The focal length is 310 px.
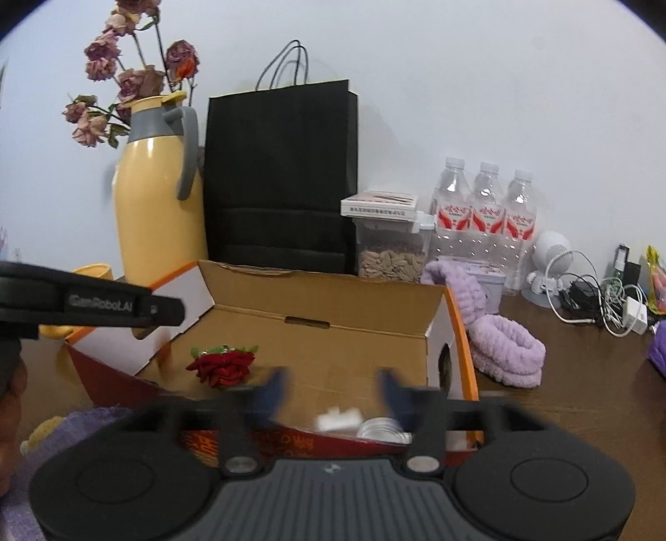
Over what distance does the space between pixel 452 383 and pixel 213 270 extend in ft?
1.06

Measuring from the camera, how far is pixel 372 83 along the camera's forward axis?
0.45 m

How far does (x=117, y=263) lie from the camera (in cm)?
73.2

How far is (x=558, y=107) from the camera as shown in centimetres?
37.2

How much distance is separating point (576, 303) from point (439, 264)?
1.096 ft

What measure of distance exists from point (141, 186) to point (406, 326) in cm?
38.4

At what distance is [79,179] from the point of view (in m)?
0.66

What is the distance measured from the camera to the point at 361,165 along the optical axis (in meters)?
0.52

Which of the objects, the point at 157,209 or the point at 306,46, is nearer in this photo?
the point at 157,209

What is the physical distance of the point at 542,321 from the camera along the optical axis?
0.41 m

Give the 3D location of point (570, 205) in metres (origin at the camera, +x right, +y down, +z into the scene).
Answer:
(0.452, -0.180, 0.442)

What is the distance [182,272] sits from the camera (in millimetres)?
365

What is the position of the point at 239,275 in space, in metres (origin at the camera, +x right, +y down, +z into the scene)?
(-0.121, -0.031, 0.388)

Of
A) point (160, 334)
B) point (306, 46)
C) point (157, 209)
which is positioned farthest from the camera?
point (306, 46)

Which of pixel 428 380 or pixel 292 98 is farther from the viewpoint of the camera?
pixel 292 98

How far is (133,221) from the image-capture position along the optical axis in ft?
1.14

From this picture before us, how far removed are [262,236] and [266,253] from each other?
0.095 feet
